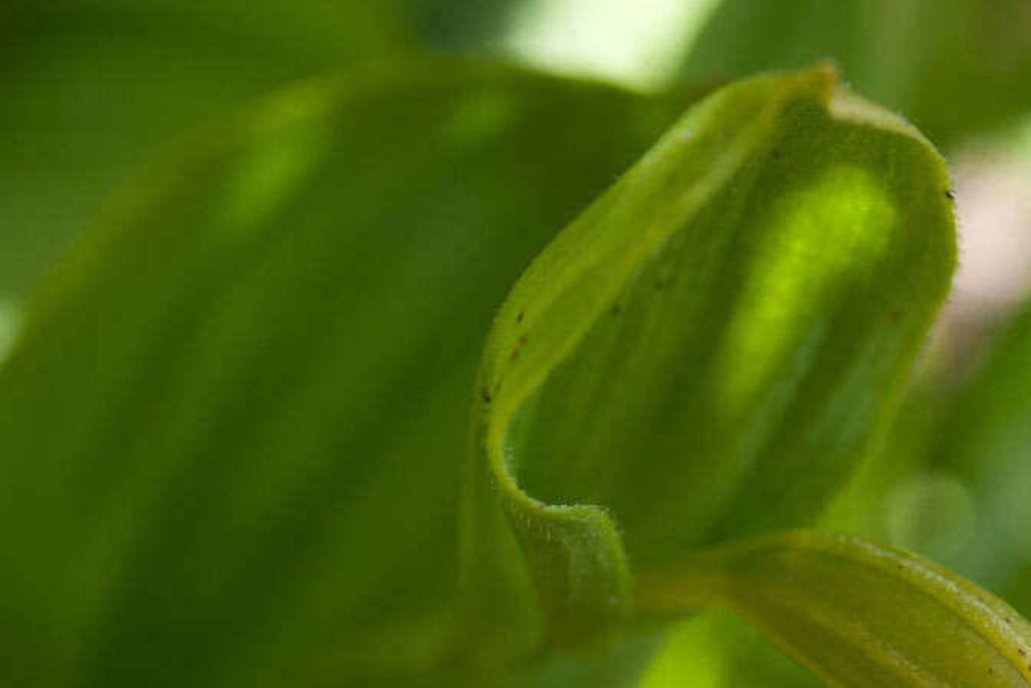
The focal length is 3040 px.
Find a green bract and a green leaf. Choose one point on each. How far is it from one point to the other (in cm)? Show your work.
Green bract: at (700, 349), depth ≈ 12.5 cm
Green leaf: at (249, 542), depth ≈ 16.6 cm
Offset across the image ≈ 2.8 cm
Depth offset = 16.6 - 12.5 = 4.1 cm
Straight-line distance = sqrt(offset across the image^2 + depth offset^2) = sqrt(2.8^2 + 4.1^2) = 5.0 cm
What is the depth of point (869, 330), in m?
0.126
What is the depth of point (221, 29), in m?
0.180
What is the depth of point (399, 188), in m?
0.152
